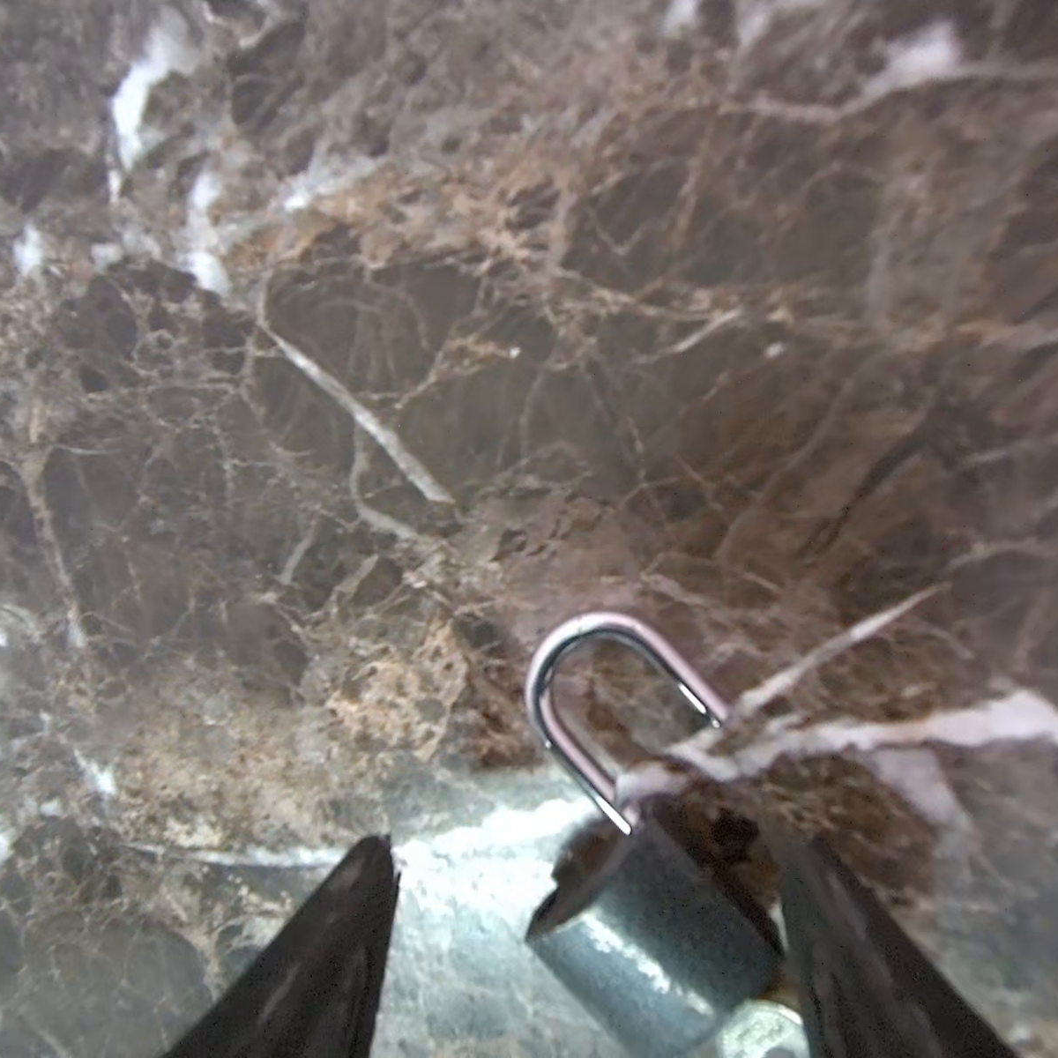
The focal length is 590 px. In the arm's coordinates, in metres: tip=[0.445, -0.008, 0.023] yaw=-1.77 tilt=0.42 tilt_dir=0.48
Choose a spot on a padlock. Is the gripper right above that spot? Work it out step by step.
Padlock: at (655, 938)
Going straight down, the gripper lands at: (594, 824)
Error right in the picture ≈ 0.013 m
Error up in the picture ≈ -0.008 m
Picture right, in the arm's axes = (cos(yaw), sin(yaw)) = (cos(-1.77), sin(-1.77)) = (-0.198, -0.980)
Picture up, in the arm's axes = (-sin(yaw), cos(yaw)) = (0.980, -0.198)
Move = error right · picture right + error up · picture up = 0.013 · (-0.198, -0.980) + (-0.008) · (0.980, -0.198) = (-0.010, -0.011) m
Target = tip + move = (0.445, -0.008) + (-0.010, -0.011) = (0.435, -0.019) m
Length of the move = √((-0.010)² + (-0.011)²) = 0.015 m
Lined up (within 0.02 m)? 0.015 < 0.02, so yes
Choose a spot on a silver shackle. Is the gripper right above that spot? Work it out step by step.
Silver shackle: at (597, 626)
Going straight down, the gripper lands at: (594, 824)
Error right in the picture ≈ 0.000 m
Error up in the picture ≈ 0.035 m
Picture right, in the arm's axes = (cos(yaw), sin(yaw)) = (cos(-1.77), sin(-1.77)) = (-0.198, -0.980)
Picture up, in the arm's axes = (-sin(yaw), cos(yaw)) = (0.980, -0.198)
Move = error right · picture right + error up · picture up = 0.000 · (-0.198, -0.980) + 0.035 · (0.980, -0.198) = (0.034, -0.007) m
Target = tip + move = (0.445, -0.008) + (0.034, -0.007) = (0.479, -0.015) m
Length of the move = √(0.034² + (-0.007)²) = 0.035 m
Lined up (within 0.02 m)? 0.035 ≥ 0.02, so no
